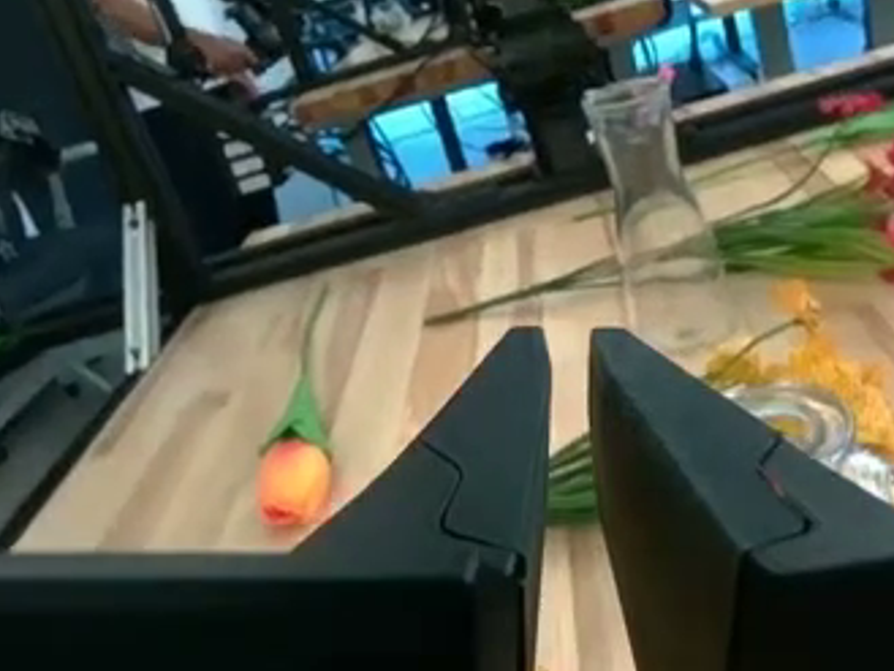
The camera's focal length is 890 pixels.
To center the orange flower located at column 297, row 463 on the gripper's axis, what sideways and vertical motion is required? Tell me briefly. Shift 11.2 cm left and 21.1 cm down.
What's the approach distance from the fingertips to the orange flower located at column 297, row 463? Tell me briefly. Approx. 27.5 cm.
